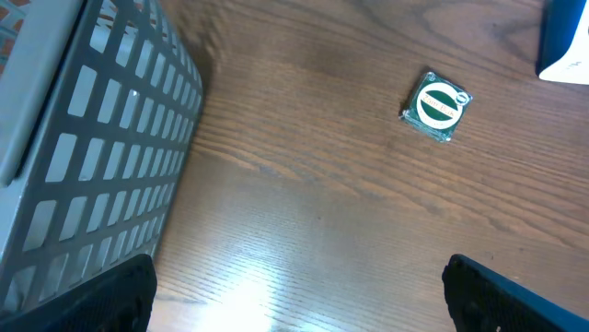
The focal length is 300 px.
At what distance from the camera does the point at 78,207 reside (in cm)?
18.1

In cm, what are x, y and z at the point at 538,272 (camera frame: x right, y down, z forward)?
(30.3, 13.2, 37.1)

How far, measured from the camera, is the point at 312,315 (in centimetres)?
37.5

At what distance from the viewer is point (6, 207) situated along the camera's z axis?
133 mm

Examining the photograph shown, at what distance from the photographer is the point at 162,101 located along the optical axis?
0.258 meters

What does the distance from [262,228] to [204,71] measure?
21.7 cm

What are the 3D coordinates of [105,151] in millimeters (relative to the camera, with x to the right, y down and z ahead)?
(-124, -10, 192)

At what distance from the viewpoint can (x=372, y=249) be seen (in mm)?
377

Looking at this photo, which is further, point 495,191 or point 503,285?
point 495,191

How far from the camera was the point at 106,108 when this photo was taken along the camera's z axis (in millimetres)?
182

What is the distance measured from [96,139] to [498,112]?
433 mm

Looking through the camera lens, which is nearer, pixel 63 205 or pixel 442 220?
pixel 63 205

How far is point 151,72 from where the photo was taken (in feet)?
0.734

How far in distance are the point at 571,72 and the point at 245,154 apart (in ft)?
1.335

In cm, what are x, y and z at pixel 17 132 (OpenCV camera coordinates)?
(-12.1, -1.5, 12.8)

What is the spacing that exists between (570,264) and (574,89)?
22.1 centimetres

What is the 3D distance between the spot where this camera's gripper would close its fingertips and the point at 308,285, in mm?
304

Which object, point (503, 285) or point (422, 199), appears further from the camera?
point (422, 199)

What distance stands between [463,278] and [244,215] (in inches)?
12.67

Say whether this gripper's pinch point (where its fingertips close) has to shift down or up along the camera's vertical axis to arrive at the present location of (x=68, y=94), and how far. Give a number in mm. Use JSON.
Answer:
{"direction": "up", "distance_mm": 69}

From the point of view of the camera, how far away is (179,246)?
38.1cm

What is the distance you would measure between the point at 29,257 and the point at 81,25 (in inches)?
4.67

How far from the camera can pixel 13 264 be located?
0.141 meters

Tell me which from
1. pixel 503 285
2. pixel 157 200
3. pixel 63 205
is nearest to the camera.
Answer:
pixel 503 285

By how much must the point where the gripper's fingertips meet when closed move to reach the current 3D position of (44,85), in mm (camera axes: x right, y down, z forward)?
(-111, -70, 36)

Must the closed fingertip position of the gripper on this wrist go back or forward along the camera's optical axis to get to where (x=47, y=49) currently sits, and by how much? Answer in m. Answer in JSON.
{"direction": "forward", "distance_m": 0.035}

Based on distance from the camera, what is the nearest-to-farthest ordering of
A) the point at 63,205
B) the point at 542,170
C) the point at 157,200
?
1. the point at 63,205
2. the point at 157,200
3. the point at 542,170
